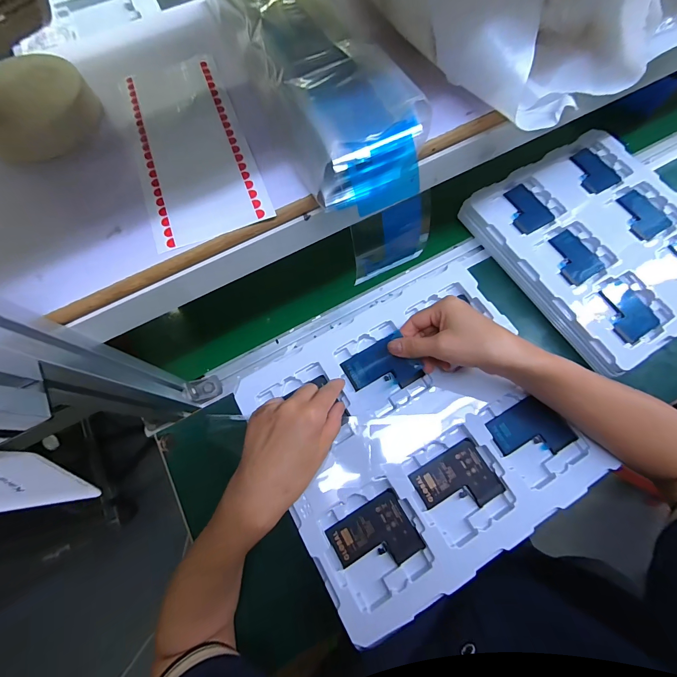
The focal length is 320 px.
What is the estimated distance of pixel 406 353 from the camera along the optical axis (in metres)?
0.341

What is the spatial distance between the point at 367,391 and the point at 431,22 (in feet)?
1.091

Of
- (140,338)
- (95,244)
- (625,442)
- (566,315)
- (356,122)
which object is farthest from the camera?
(140,338)

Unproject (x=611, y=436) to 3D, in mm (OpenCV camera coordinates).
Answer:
(257, 92, 304)

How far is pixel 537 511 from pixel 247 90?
1.600 ft

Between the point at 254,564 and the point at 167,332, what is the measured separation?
1.158ft

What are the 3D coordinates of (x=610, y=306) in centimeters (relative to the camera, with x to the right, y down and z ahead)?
(37.0, -4.3, 43.9)

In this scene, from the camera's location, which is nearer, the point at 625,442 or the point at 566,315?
the point at 625,442

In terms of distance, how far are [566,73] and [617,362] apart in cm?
32.6

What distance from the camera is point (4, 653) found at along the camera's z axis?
40.08 inches

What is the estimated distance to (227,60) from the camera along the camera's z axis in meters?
0.311

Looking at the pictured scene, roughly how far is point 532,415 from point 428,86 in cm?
35.1

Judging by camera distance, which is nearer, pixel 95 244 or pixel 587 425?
pixel 95 244

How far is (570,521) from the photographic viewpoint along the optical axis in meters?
0.791

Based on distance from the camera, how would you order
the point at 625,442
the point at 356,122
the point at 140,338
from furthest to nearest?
the point at 140,338 > the point at 625,442 > the point at 356,122

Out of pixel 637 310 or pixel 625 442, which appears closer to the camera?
pixel 625 442

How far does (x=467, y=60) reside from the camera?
259 mm

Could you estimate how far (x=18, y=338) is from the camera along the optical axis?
0.195 m

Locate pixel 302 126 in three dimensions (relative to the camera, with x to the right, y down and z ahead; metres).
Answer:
(-0.027, -0.157, 0.240)

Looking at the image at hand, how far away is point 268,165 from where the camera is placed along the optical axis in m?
0.271

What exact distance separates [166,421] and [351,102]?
0.413 meters

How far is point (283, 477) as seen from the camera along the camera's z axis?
263 mm

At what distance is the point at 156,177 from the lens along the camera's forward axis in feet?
0.884
